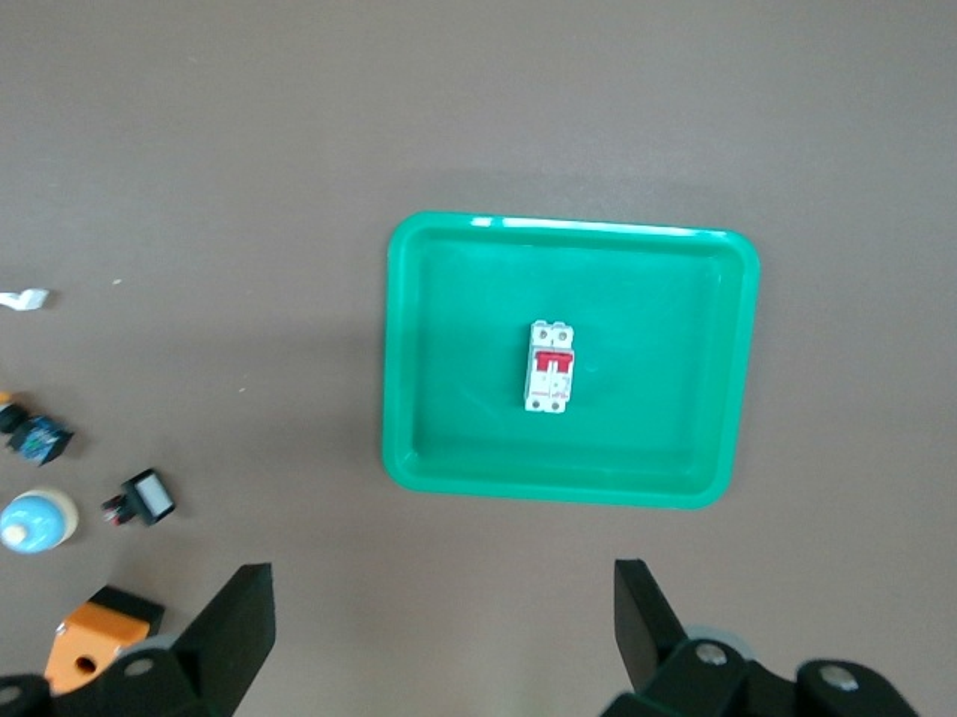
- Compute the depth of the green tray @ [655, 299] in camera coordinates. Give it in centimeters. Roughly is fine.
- 54 centimeters.
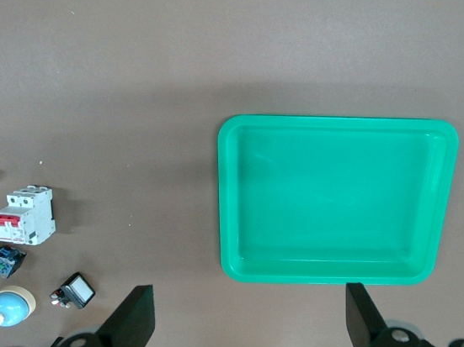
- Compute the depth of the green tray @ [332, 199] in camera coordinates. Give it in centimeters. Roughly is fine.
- 50 centimeters.
